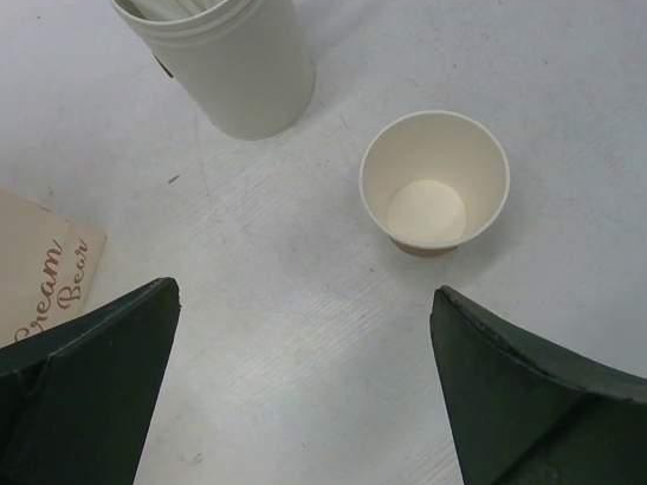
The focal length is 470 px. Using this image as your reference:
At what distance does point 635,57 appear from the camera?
0.363 meters

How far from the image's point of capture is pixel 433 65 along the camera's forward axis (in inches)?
15.40

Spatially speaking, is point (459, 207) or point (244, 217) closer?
point (459, 207)

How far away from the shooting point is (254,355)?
0.363m

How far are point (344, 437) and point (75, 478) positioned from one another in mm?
274

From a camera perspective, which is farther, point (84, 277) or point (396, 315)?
point (84, 277)

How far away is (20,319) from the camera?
33.0 centimetres

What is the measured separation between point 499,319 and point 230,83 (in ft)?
0.889

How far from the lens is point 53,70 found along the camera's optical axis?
463 millimetres

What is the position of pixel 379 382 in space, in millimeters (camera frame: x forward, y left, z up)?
(342, -41, -103)

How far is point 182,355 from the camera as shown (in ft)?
1.222

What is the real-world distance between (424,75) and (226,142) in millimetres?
179

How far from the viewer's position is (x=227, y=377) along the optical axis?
1.189 feet

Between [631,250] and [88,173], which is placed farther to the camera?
[88,173]

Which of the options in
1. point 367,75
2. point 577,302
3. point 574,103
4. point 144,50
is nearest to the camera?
point 577,302

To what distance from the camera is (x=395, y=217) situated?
0.367m

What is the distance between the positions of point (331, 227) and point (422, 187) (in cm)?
7.9

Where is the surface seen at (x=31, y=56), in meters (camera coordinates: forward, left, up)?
(0.472, 0.303, 0.193)

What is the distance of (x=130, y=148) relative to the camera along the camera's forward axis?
426 mm

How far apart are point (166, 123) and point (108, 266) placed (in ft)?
0.457

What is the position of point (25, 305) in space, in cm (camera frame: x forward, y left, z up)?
(33.2, 21.6, -4.6)

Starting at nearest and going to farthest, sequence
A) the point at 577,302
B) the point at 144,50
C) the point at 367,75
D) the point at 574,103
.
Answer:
the point at 577,302
the point at 574,103
the point at 367,75
the point at 144,50

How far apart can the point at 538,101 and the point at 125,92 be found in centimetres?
37.0
